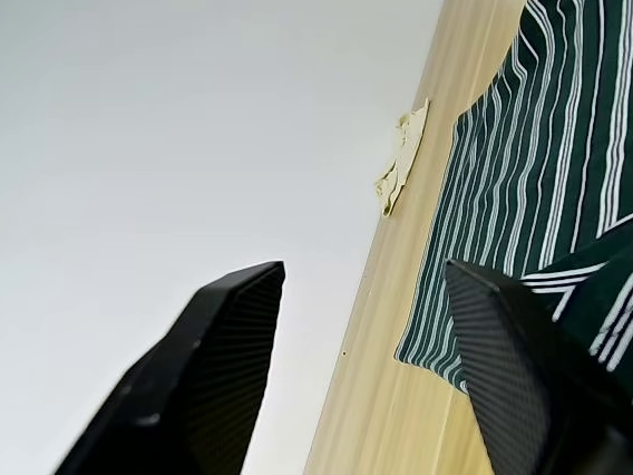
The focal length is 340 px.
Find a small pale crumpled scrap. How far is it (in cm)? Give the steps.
Position in the image: (400, 157)
Edge pixels: (380, 213), (419, 109)
Span in pixels = sqrt((419 - 380)^2 + (213 - 109)^2) = 111 px
Actual span: about 22.5 cm
Distance from the camera = focal length * actual span / span in pixels = 340 * 22.5 / 111 = 68.9 cm
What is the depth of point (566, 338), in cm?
6.1
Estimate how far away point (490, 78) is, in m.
0.382
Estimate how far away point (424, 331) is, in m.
0.334
